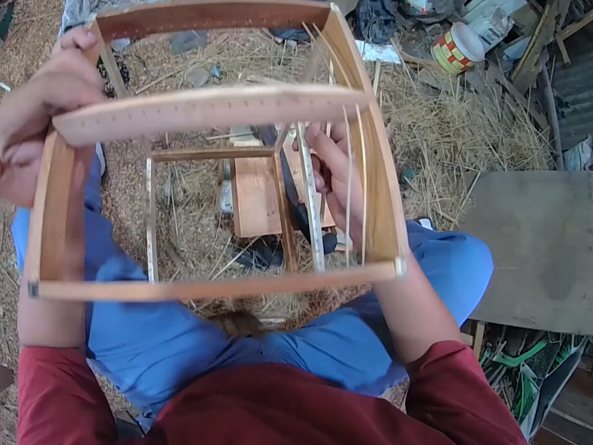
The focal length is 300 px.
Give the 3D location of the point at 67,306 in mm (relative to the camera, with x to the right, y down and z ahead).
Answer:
(-239, 97, 239)

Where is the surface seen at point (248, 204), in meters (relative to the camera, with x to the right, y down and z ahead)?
(-0.094, -0.036, 0.581)

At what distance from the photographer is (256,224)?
59.6 cm

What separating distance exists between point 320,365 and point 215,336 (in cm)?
18.0

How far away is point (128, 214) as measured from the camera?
2.338 ft

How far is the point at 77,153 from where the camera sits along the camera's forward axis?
0.16 metres

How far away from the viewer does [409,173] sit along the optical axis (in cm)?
97.3

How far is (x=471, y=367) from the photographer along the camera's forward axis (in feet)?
0.91

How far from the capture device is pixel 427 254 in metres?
0.49

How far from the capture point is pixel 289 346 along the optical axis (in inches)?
18.85

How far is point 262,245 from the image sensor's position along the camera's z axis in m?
0.79

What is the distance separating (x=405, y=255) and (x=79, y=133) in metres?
0.20

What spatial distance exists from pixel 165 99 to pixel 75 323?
0.27 meters

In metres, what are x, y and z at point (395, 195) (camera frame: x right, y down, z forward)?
(0.058, -0.015, 0.167)

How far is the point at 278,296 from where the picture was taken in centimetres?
84.8
